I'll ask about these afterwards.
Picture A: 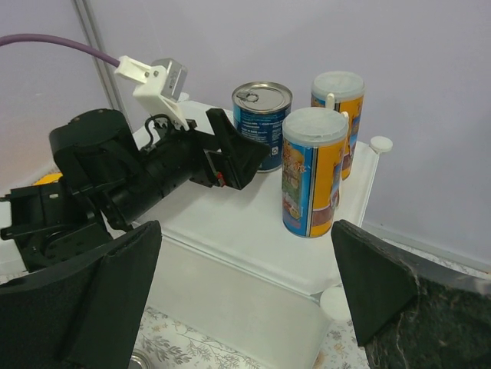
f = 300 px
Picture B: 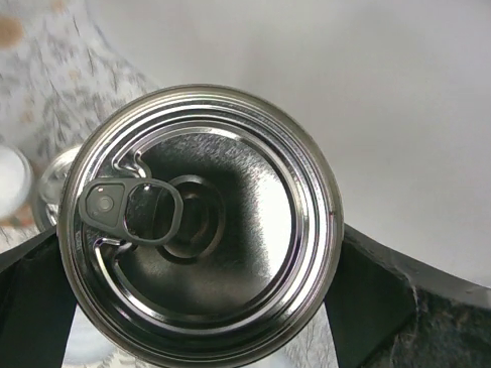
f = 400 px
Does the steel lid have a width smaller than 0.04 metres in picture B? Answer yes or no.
no
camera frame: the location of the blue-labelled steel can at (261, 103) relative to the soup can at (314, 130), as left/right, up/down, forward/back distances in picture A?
0.046 metres left, 0.061 metres up, 0.122 metres forward
